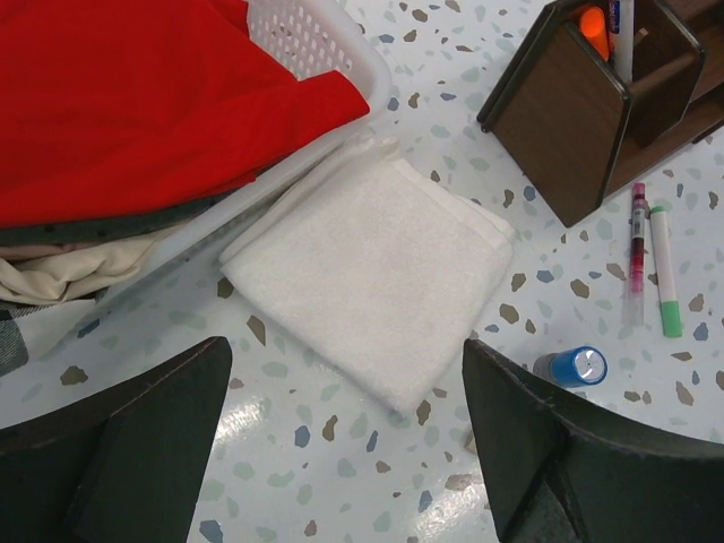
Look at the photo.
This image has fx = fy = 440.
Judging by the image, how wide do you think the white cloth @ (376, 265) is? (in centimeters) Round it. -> 18 centimeters.
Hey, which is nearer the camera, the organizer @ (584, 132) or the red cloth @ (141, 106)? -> The red cloth.
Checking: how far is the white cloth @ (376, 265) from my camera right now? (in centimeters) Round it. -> 35 centimeters.
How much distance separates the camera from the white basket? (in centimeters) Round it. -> 35 centimeters.
